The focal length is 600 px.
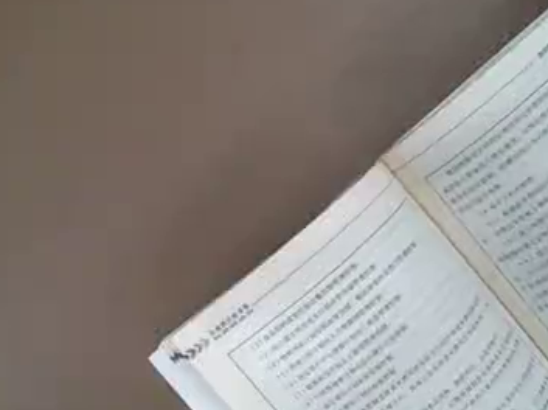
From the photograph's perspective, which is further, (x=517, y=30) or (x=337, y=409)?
(x=517, y=30)

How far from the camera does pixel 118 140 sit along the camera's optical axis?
320mm

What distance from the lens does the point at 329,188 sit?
1.071 ft

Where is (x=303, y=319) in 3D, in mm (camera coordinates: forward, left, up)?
(287, -14, -55)

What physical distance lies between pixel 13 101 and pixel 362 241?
7.56 inches

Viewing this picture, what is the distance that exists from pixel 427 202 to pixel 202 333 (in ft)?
0.438

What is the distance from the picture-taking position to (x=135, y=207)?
31.9cm

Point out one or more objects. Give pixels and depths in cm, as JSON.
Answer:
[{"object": "book", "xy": [514, 316], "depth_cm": 31.6}]

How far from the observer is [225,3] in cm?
32.5

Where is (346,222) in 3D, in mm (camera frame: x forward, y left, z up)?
(292, -35, -9)

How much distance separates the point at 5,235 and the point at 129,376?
0.098 metres

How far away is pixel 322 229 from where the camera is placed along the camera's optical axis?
0.949 feet

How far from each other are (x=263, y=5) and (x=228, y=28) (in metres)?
0.022

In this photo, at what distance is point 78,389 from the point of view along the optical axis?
0.315 metres

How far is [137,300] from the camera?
31.8 centimetres

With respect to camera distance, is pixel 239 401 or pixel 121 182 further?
pixel 121 182

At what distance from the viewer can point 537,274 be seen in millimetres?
305
